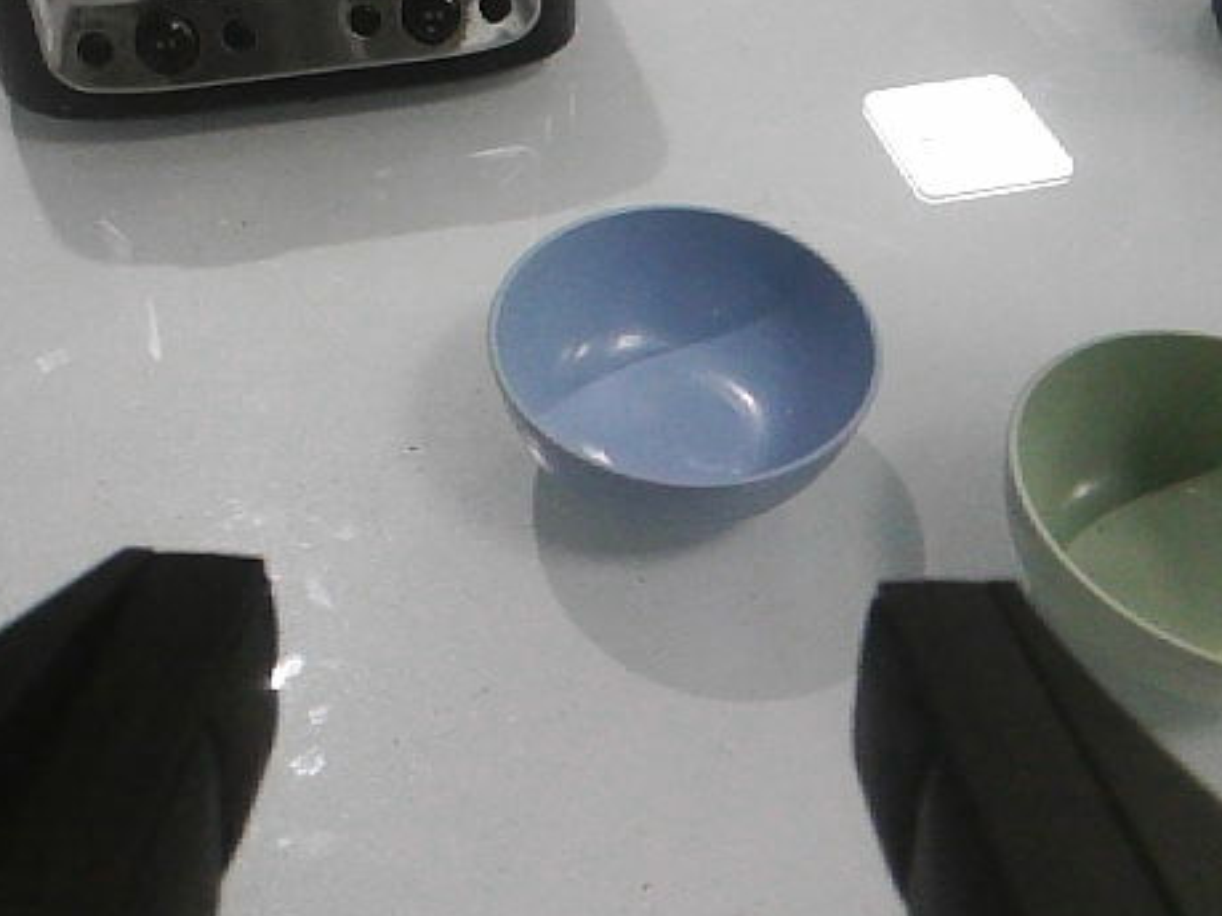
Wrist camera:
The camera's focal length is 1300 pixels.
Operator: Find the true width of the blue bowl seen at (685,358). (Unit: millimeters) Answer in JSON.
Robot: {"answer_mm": 131}
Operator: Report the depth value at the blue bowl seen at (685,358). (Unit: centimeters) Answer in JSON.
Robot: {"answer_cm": 50.7}
